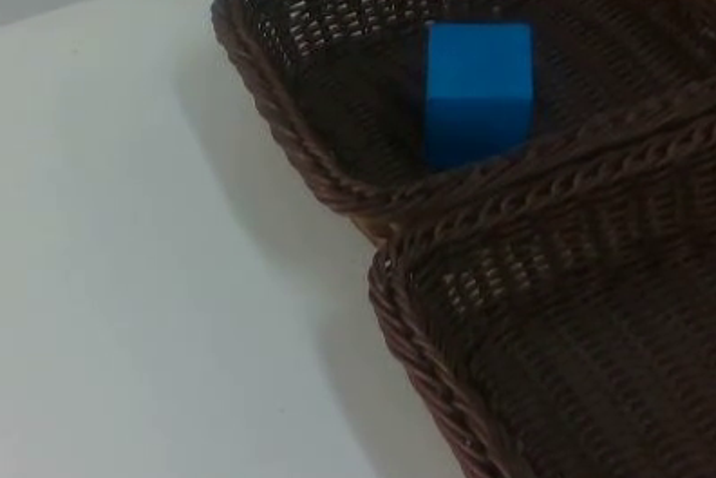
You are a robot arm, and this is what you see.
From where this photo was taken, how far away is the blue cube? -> 0.527m
